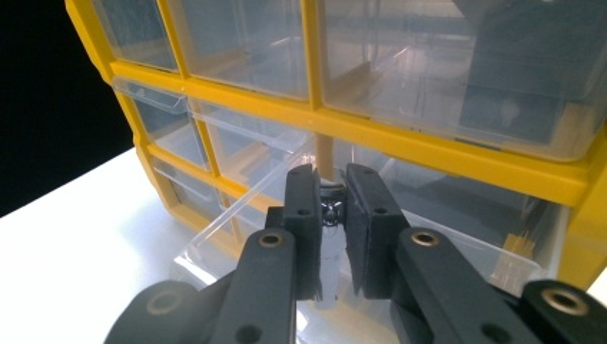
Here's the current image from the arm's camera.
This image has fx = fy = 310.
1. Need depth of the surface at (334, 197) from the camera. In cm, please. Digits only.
10.7
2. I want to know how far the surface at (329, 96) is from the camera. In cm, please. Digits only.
16.6
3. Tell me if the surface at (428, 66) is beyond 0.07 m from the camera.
yes
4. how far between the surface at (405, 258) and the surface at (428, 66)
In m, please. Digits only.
0.094
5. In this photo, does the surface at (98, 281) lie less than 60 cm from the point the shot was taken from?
yes
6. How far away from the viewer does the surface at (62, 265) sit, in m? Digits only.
0.381
